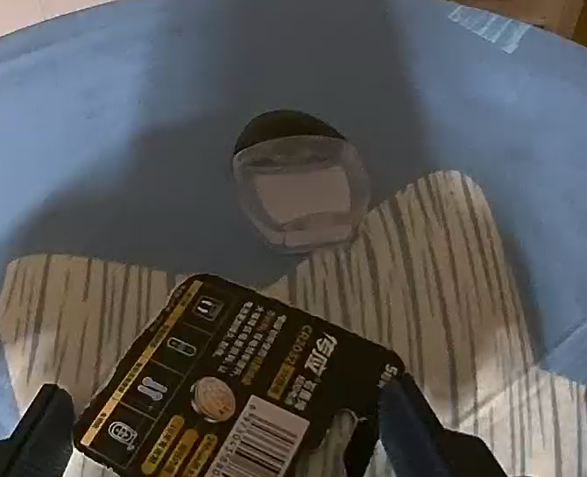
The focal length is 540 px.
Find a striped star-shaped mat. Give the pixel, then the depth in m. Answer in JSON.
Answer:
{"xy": [449, 302], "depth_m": 0.145}

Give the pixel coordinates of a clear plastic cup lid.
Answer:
(300, 196)

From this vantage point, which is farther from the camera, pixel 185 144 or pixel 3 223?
pixel 185 144

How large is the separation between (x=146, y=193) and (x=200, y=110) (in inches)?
1.63

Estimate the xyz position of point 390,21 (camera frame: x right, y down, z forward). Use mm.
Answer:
(46, -99, 231)

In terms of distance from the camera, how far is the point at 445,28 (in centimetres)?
23.1

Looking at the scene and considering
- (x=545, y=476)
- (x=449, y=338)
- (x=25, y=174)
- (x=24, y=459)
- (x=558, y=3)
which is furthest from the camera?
(x=558, y=3)

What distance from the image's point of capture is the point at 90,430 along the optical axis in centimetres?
10.8

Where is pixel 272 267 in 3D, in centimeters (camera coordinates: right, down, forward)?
(-0.6, 0.8, 14.7)

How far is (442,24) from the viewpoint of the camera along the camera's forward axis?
23.3cm

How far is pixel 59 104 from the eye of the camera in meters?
0.181

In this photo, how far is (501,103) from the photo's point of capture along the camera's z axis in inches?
7.93

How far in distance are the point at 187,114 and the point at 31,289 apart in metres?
0.082

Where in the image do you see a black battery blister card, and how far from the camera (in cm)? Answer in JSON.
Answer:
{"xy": [239, 423], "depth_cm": 11.3}

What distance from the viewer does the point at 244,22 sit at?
0.221 metres

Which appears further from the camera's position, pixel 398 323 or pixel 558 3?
pixel 558 3

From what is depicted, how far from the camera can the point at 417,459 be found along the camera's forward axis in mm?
92

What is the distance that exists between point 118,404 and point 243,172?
80mm

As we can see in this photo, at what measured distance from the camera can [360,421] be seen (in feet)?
0.387

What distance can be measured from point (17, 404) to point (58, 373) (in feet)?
0.044
